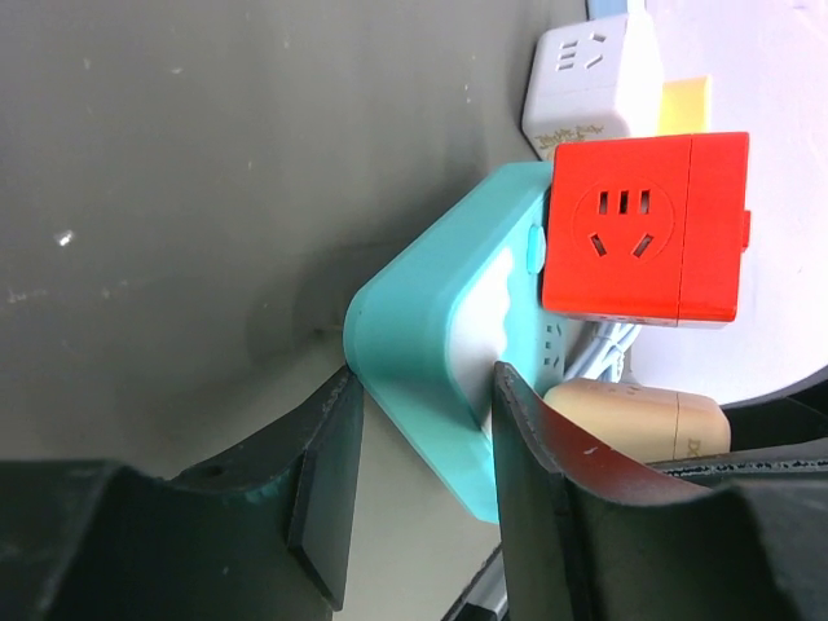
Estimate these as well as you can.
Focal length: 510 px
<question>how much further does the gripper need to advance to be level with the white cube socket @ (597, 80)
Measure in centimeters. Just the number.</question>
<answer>15.8</answer>
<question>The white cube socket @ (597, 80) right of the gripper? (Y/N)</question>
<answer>Y</answer>
